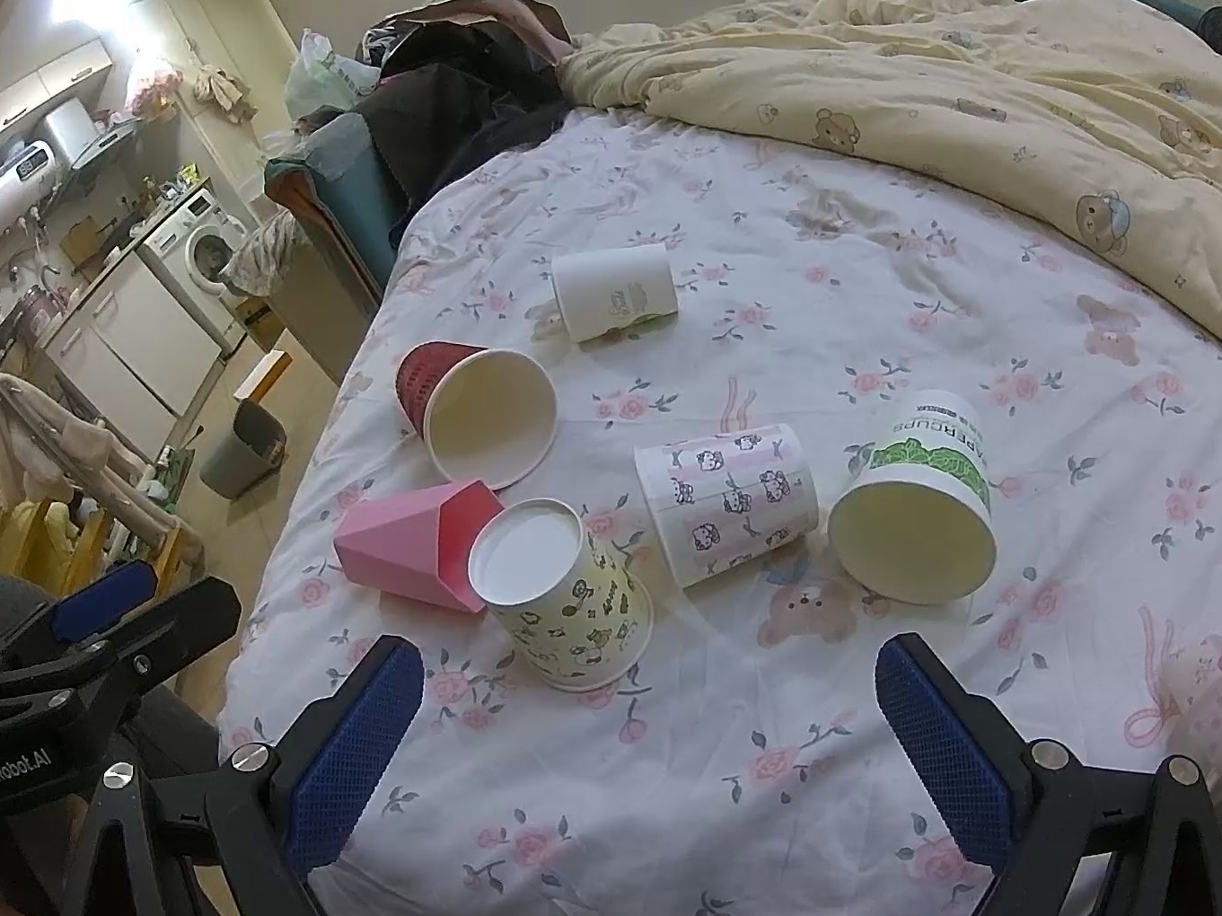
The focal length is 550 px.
Input: If a cloth is pulled across the picture starting from the left edge, which gets covered first: the Hello Kitty cup near (730, 501) or the green-labelled cup near (923, 519)? Format: JSON
Output: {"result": "the Hello Kitty cup"}
Input: If the green-labelled cup near (923, 519) were mistakenly moved to exactly where the Hello Kitty cup near (730, 501) is, would it shift to the right or left? Format: JSON
Output: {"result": "left"}
